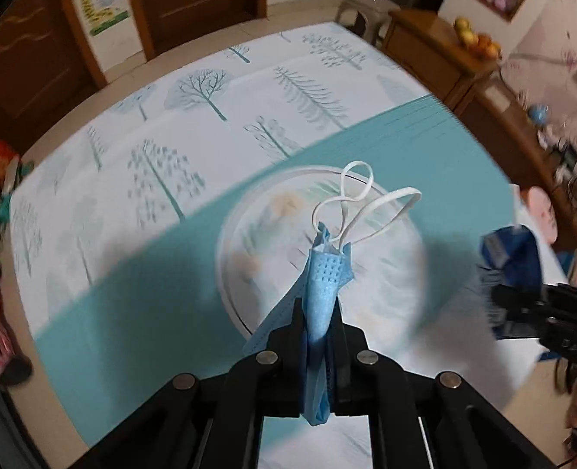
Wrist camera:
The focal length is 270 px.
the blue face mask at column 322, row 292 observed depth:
3.5 inches
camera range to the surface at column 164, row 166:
9.4 inches
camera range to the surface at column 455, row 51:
28.2 inches
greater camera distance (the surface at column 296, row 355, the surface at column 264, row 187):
the surface at column 264, row 187
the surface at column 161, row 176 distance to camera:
9.3 inches
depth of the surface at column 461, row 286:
8.7 inches
